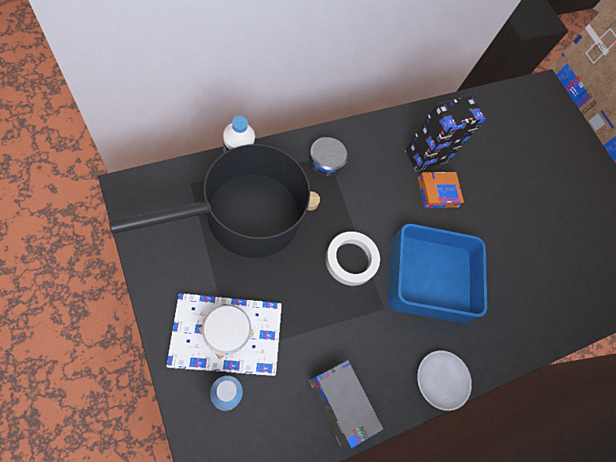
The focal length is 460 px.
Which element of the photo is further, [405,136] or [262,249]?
[405,136]

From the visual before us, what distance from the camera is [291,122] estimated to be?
58.62 inches

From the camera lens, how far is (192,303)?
0.863m

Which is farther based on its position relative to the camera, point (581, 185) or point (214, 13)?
point (581, 185)

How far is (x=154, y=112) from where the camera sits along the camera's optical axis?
119.5 cm

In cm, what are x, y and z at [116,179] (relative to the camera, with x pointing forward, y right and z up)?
(94.9, -39.5, 10.6)

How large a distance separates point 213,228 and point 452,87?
117.9 centimetres

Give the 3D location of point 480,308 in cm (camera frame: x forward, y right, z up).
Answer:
(92.8, 34.7, -15.6)

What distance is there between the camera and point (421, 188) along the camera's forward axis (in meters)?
1.058

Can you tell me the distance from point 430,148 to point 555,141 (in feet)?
1.383

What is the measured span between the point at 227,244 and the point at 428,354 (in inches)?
17.59

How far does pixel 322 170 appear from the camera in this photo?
3.325 ft

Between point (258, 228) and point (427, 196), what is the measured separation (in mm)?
385

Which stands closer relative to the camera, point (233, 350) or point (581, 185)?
point (233, 350)

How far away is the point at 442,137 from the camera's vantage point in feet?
3.120

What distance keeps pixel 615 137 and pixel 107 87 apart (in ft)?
4.124

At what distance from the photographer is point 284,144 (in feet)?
3.440

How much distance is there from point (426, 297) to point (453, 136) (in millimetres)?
344

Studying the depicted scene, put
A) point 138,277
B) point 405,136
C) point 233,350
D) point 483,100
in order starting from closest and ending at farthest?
point 233,350
point 138,277
point 405,136
point 483,100

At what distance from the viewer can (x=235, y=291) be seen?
903 mm

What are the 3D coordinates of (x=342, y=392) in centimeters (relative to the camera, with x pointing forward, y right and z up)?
(79.0, 6.0, -27.7)

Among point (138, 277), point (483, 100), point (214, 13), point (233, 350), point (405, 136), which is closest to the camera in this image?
point (233, 350)

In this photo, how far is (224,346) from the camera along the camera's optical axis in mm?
785
